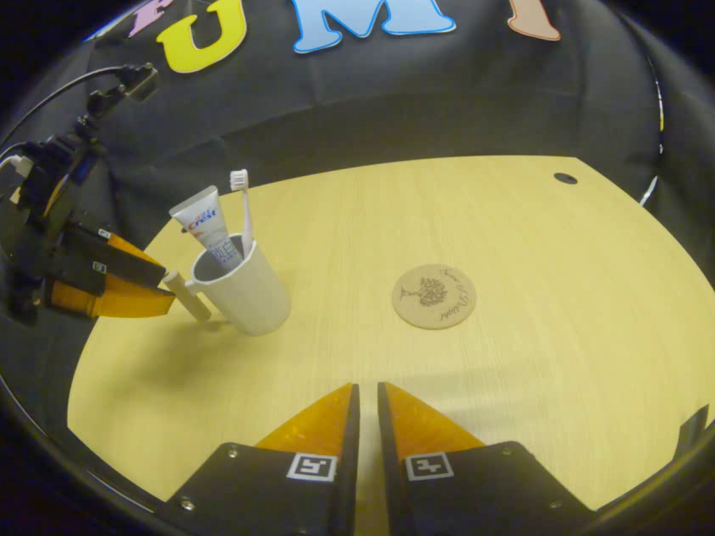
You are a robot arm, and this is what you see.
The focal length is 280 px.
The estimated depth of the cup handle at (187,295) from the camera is 248 mm.
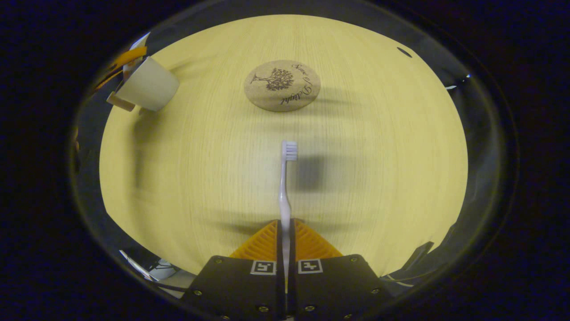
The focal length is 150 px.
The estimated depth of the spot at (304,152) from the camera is 146 mm.
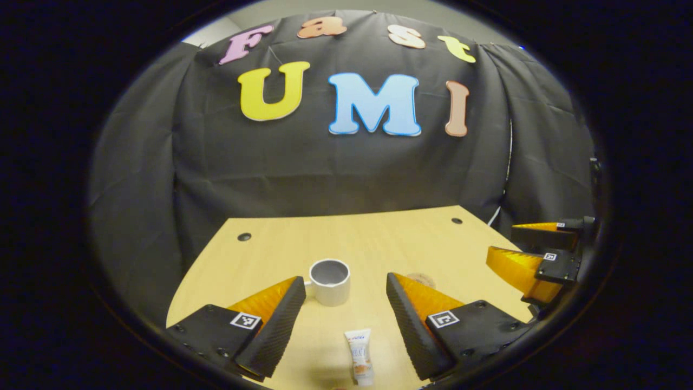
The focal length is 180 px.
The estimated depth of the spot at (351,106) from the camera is 642 mm.
